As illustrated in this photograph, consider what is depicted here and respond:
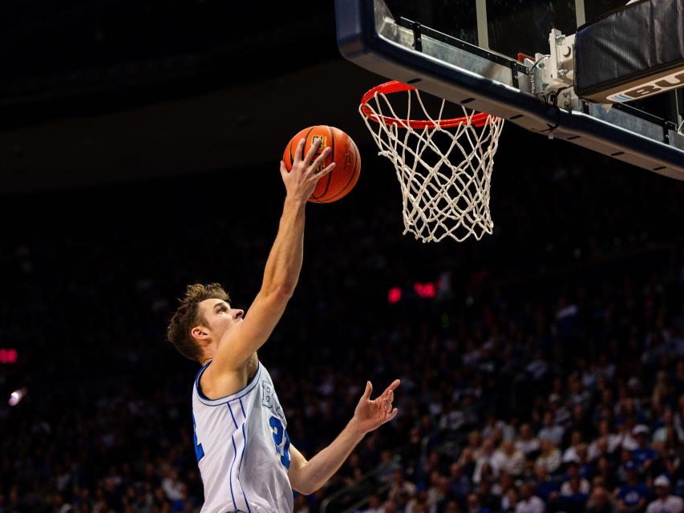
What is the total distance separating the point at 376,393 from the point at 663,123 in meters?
8.56

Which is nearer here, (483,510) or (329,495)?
(483,510)

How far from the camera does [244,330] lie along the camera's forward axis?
311 centimetres

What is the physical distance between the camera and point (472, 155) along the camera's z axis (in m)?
4.73

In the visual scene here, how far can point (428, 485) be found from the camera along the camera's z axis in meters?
9.96

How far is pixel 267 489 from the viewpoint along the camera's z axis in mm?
3243

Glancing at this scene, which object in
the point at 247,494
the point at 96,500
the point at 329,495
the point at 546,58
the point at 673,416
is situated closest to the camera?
the point at 247,494

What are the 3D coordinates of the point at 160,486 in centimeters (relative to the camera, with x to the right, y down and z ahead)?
(-224, 285, 1222)

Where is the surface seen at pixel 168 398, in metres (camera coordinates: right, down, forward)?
(-2.55, 2.10, 14.55)

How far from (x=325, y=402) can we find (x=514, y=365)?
273 cm

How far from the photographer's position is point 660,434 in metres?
8.55

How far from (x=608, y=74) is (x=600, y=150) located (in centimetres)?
48

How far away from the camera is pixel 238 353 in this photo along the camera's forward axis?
10.4ft

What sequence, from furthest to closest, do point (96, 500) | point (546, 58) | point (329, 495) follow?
point (96, 500)
point (329, 495)
point (546, 58)

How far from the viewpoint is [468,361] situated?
468 inches

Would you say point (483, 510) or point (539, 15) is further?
point (483, 510)

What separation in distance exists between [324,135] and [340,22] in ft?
1.72

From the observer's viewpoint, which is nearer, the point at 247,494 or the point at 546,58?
the point at 247,494

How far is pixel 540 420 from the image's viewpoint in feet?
32.2

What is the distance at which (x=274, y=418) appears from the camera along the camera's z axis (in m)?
3.41

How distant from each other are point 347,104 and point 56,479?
22.4ft

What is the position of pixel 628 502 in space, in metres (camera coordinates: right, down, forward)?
(2.32, 1.99, 7.95)

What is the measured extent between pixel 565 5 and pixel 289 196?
75.9 inches
